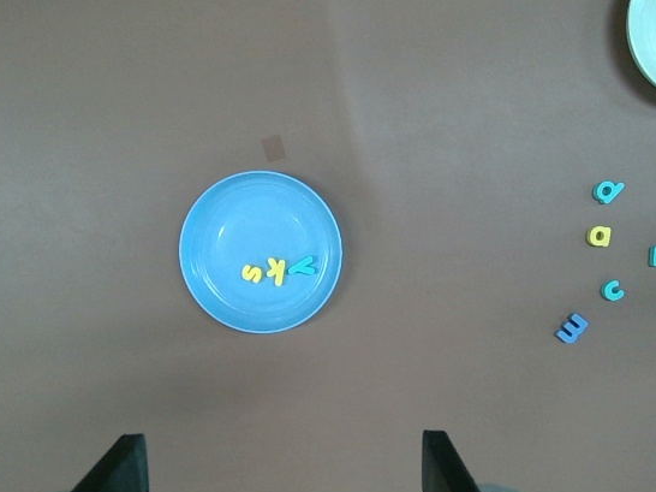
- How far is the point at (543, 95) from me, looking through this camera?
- The point at (543, 95) sits 57.8 cm from the camera.
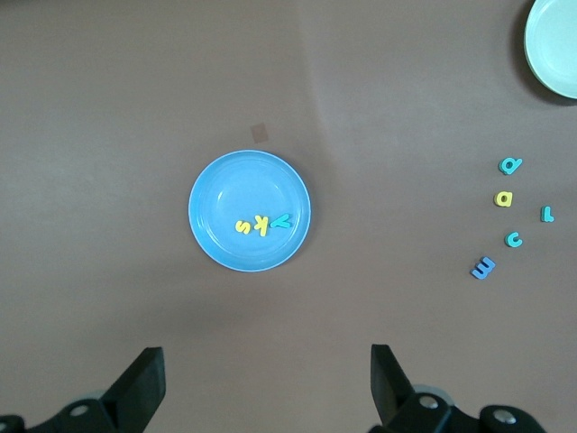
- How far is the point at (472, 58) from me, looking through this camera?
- The point at (472, 58) sits 55.8 cm from the camera.
